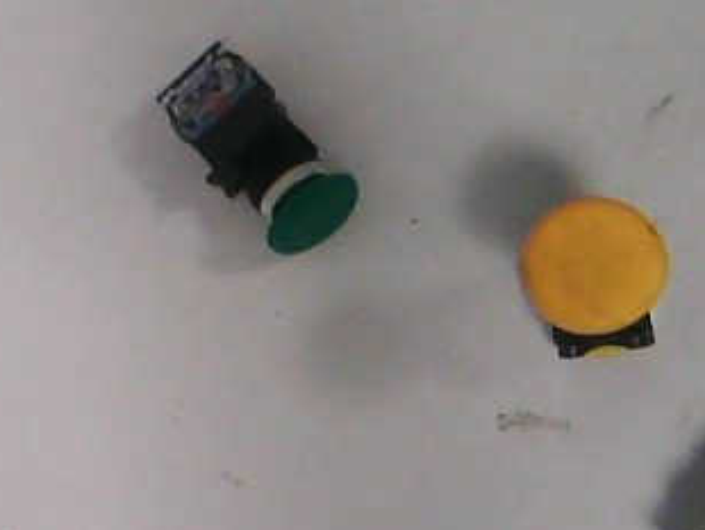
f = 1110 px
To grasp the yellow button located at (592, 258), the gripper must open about 1.5 inches.
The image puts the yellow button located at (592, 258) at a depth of 12.0 inches.
